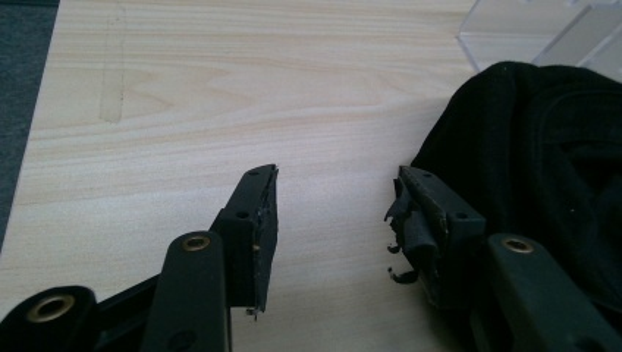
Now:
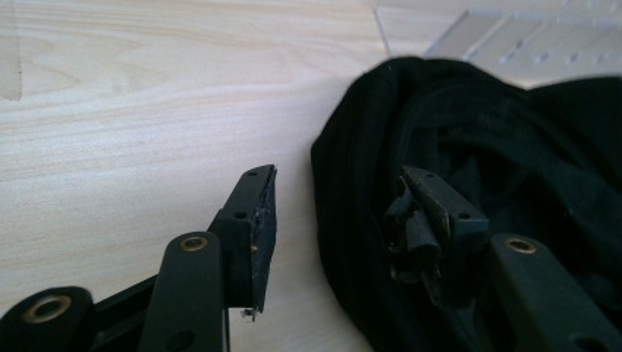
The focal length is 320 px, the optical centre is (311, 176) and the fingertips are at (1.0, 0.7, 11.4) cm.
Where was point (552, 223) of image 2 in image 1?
out of view
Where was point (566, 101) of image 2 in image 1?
out of view
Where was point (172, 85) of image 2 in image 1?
[258, 108]
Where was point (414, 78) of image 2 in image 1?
[527, 85]
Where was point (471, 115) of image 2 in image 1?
[599, 129]
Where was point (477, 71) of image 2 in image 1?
[601, 77]
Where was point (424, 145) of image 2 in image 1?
[551, 160]
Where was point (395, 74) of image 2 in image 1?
[511, 73]
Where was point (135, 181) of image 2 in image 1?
[219, 201]
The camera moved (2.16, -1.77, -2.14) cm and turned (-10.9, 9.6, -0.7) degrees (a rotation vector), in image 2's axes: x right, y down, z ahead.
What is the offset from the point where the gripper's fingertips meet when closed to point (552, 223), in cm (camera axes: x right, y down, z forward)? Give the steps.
Same point in image 1: out of view, so can't triangulate
Depth ≈ 18.8 cm
Right of the camera ≈ 14.4 cm
Down from the camera ≈ 2.8 cm
Offset = (right, down, depth) - fingertips = (14.4, 2.8, 18.8) - (1.0, 0.7, 11.4) = (13.4, 2.1, 7.4) cm
If I closed now, would that point be between the fingertips? no
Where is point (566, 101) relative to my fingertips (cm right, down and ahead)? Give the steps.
Same point in image 1: out of view, so can't triangulate
Depth ≈ 21.5 cm
Right of the camera ≈ 17.4 cm
Down from the camera ≈ -5.1 cm
Offset = (right, down, depth) - fingertips = (17.4, -5.1, 21.5) - (1.0, 0.7, 11.4) = (16.4, -5.8, 10.1) cm
If I closed now, would that point be between the fingertips? no
